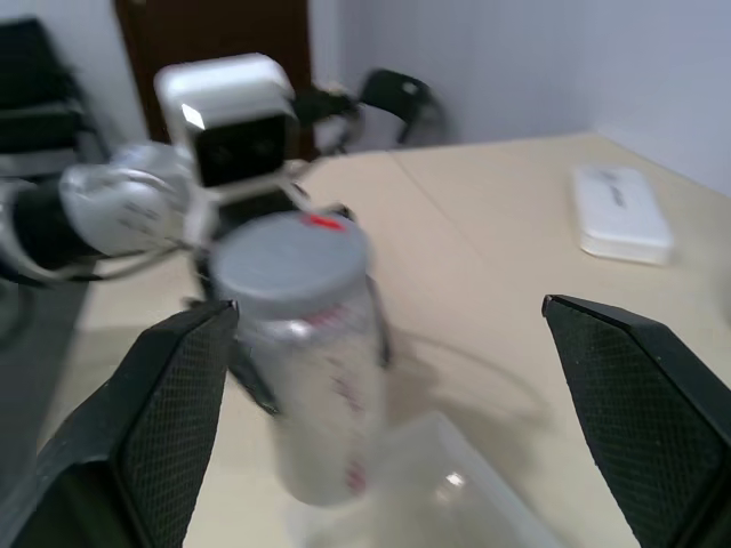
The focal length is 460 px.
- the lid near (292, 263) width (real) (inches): 2.0
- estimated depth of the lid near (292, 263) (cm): 14.7
